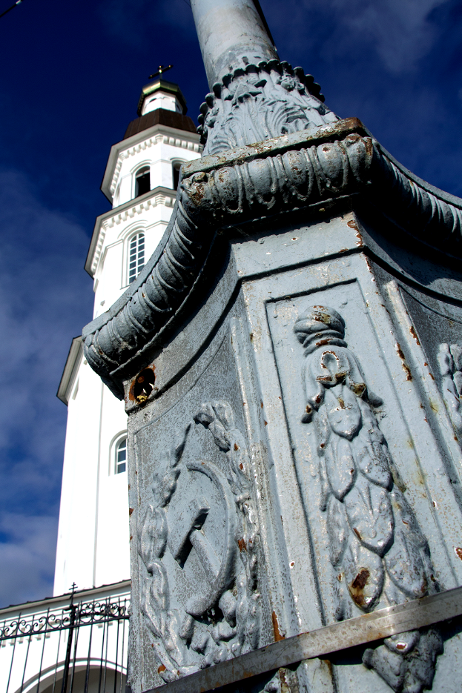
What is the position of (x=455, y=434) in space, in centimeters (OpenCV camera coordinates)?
(70, 28, 169)

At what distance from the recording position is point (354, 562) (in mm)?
1393

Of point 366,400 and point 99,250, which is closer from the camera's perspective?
point 366,400

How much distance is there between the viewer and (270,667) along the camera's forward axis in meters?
1.39

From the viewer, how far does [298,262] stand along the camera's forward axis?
2.03 metres

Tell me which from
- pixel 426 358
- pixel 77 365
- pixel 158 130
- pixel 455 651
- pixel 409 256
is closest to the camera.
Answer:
pixel 455 651

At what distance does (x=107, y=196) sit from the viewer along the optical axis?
2773 centimetres

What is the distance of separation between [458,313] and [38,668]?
12.4 metres

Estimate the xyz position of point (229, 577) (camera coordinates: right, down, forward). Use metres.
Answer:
(0.00, 0.73, 1.70)

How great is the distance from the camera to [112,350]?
8.94 ft

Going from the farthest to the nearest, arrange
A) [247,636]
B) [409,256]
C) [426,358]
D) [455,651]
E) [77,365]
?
[77,365] > [409,256] > [426,358] > [247,636] > [455,651]

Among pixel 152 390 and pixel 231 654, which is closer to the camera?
pixel 231 654

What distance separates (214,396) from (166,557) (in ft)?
2.11

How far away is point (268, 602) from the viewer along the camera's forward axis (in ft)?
5.03

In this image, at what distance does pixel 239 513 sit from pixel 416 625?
2.03 feet

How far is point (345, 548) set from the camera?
4.67 ft

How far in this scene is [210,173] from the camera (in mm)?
2067

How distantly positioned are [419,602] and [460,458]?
0.48 m

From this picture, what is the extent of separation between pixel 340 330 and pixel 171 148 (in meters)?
26.7

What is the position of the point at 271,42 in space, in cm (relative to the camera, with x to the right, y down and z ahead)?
(27, -202, 358)

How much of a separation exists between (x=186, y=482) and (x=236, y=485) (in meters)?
0.39

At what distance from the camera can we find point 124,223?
23314mm

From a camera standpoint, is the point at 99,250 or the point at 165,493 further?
the point at 99,250
